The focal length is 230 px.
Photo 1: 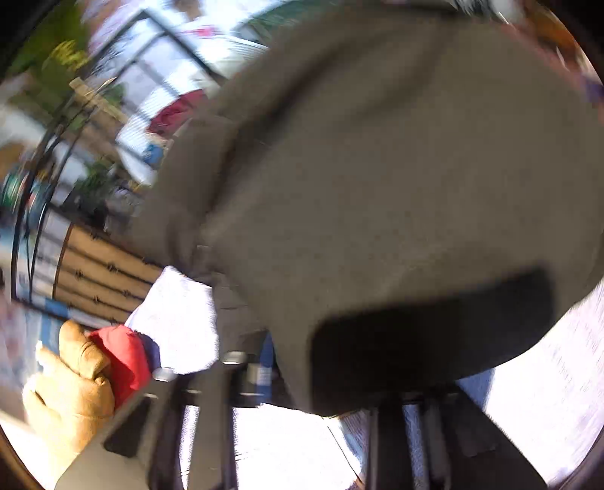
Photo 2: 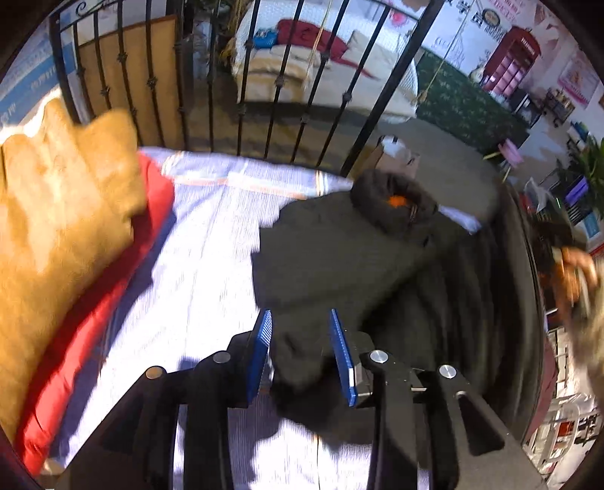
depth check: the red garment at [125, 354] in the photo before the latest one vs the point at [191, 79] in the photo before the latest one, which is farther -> Between the point at [191, 79] in the photo before the latest one and the red garment at [125, 354] in the photo before the latest one, the one that lies farther from the camera is the point at [191, 79] in the photo before the latest one.
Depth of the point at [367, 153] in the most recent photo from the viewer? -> The depth of the point at [367, 153] in the most recent photo is 104.5 cm.
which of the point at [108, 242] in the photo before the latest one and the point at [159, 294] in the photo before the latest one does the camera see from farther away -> Ranking the point at [108, 242] in the photo before the latest one and the point at [159, 294] in the photo before the latest one by depth, the farther comes out as the point at [108, 242] in the photo before the latest one.
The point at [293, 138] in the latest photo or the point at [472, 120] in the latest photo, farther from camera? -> Of the point at [293, 138] in the latest photo and the point at [472, 120] in the latest photo, the camera is farther from the point at [472, 120] in the latest photo.
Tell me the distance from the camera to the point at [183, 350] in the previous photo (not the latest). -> The depth of the point at [183, 350] in the previous photo (not the latest) is 30.8 cm.
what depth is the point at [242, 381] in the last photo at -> Measured from the camera, the point at [242, 381] in the last photo is 7.0 cm away.
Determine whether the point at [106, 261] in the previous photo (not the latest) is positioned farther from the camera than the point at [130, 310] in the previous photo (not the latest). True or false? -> false
